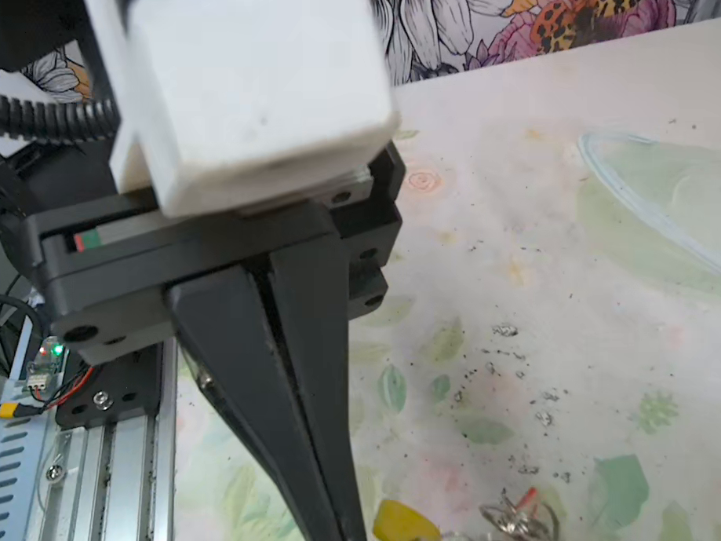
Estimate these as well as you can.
Question: Does the spot at pixel (252, 272) appear deeper in the image than the spot at pixel (422, 149)?
Answer: nope

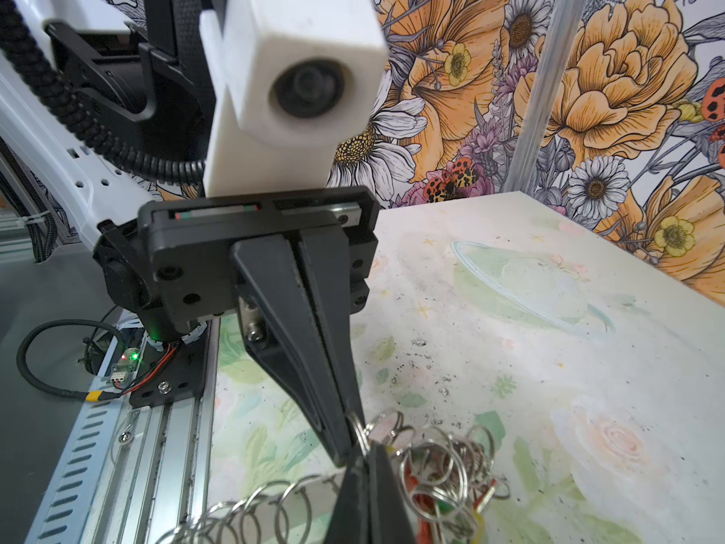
Question: Does the spot at pixel (490, 151) appear deeper in the image than the spot at pixel (610, 71)?
Answer: yep

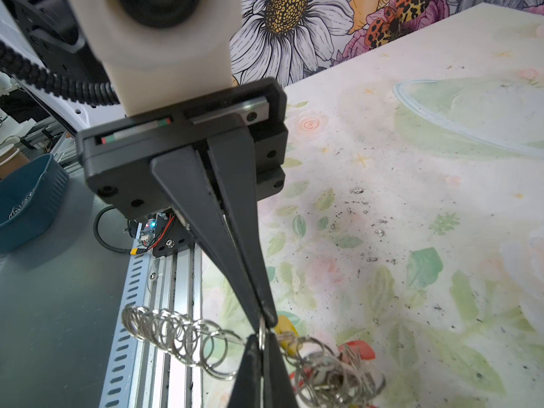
Question: Does the spot at pixel (436, 90) appear deeper in the image than the spot at pixel (192, 137)?
Answer: yep

